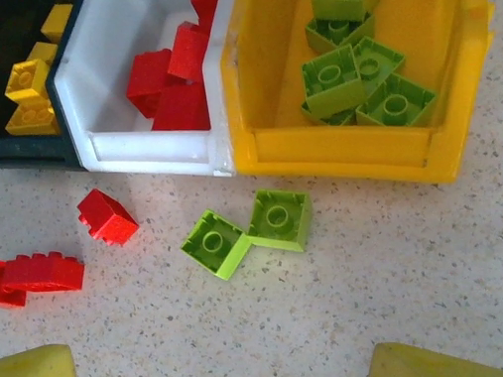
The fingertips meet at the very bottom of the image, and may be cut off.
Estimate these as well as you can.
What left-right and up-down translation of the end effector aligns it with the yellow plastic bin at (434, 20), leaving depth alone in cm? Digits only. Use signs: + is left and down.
(-14.0, -7.8)
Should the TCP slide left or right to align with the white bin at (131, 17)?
left
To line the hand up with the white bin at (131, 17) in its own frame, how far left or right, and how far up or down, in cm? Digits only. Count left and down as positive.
(7.0, -8.1)
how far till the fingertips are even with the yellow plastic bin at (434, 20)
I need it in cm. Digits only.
21.6
